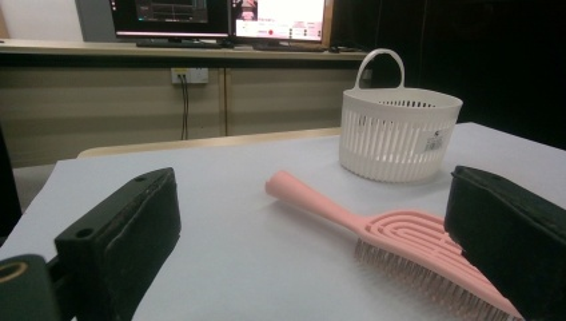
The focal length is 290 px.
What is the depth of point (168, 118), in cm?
142.0
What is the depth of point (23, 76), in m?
1.116
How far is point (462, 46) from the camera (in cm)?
140.9
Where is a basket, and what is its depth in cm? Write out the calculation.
Pixel: (398, 119)
Edges: (343, 101), (449, 139)
Apparent span = sqrt((449 - 343)^2 + (139 - 101)^2) = 113 px
Actual span: about 14.0 cm
Depth = focal length * actual span / apparent span = 290 * 14.0 / 113 = 35.9 cm
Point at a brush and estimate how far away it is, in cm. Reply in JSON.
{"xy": [406, 244], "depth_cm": 21.0}
